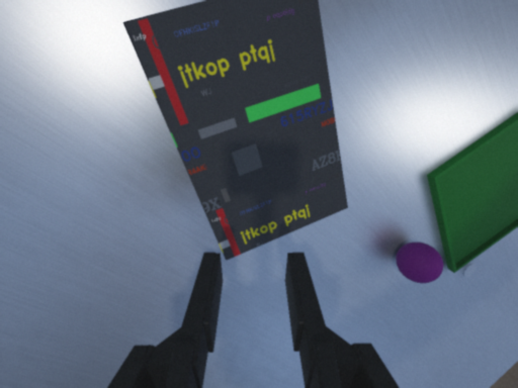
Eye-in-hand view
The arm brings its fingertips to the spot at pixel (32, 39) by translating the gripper 13.3 cm to the left, 11.0 cm up and 8.1 cm forward.
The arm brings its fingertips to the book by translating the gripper 0.5 cm to the left, 6.3 cm up and 9.4 cm forward.
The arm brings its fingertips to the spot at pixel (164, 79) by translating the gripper 5.9 cm to the left, 8.7 cm up and 8.3 cm forward.
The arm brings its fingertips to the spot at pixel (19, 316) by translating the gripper 19.5 cm to the left, 8.6 cm down and 2.7 cm forward.
